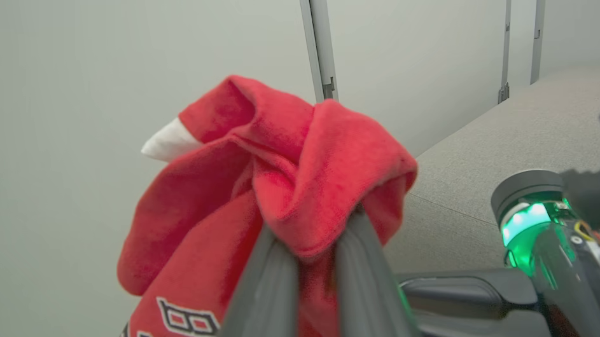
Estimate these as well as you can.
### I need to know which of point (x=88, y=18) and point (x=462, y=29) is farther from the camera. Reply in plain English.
Comparing point (x=462, y=29) and point (x=88, y=18), the more distant object is point (x=462, y=29).

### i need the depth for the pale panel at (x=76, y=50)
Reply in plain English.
Along the camera's viewing axis, the pale panel at (x=76, y=50) is 0.436 m out.

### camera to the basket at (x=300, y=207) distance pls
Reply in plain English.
I can't see the basket here.

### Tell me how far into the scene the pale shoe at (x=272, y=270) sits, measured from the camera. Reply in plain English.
There isn't a pale shoe in this view.

